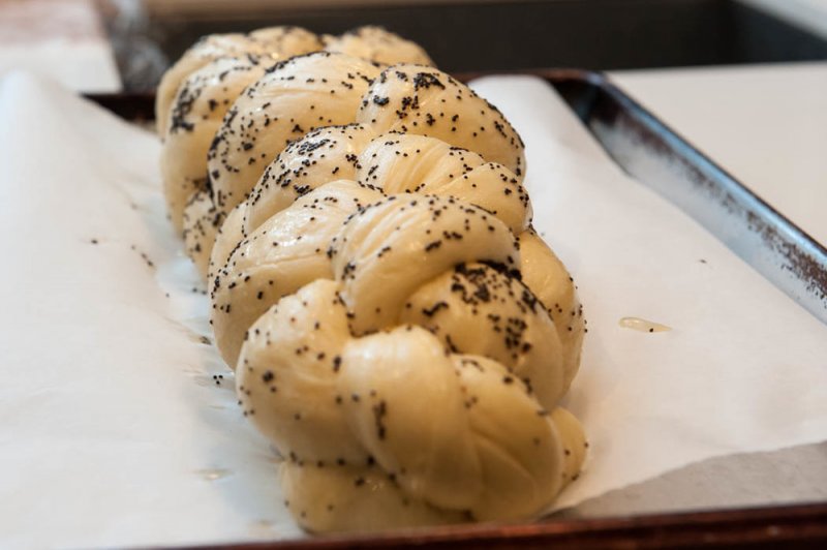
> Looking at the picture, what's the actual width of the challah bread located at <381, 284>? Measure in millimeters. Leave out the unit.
138
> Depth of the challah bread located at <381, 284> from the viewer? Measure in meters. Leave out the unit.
0.568
